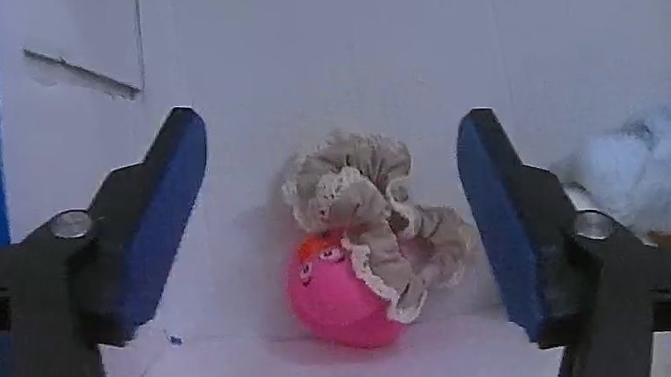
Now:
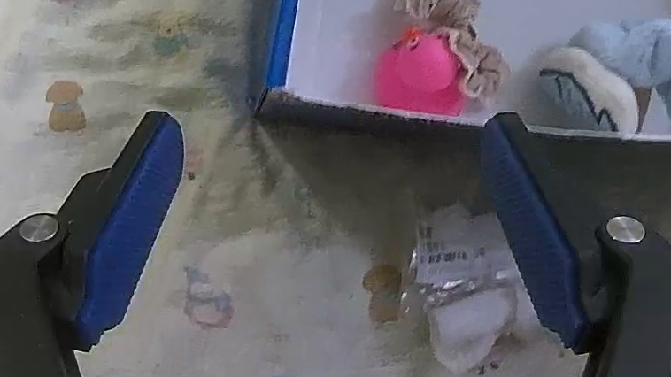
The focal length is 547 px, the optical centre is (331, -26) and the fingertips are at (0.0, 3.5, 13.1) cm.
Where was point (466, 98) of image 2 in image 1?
[401, 324]
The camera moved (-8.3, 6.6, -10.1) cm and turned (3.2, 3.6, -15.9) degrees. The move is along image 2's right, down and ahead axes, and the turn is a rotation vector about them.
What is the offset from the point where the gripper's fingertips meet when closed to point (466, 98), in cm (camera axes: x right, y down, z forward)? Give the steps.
Same point in image 1: (401, 324)
Lens distortion: too large to triangulate
Depth ≈ 25.3 cm
Right of the camera ≈ 6.5 cm
Down from the camera ≈ 6.0 cm
Offset = (right, down, depth) - fingertips = (6.5, 6.0, 25.3) - (0.0, 3.5, 13.1) = (6.5, 2.5, 12.2) cm
Would closing now pinch that exact spot? no
